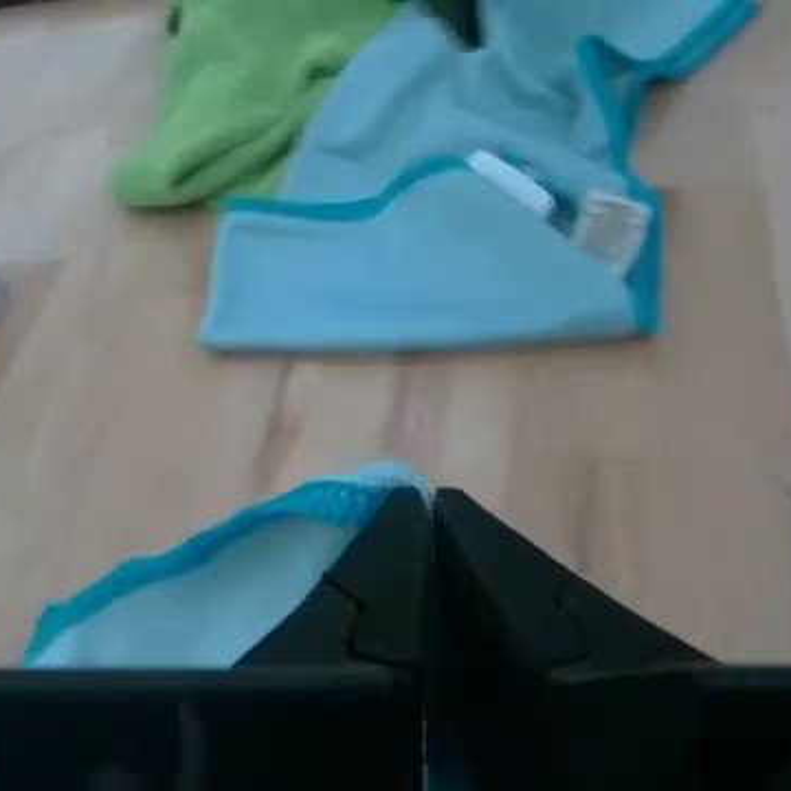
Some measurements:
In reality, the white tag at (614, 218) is 27mm wide.
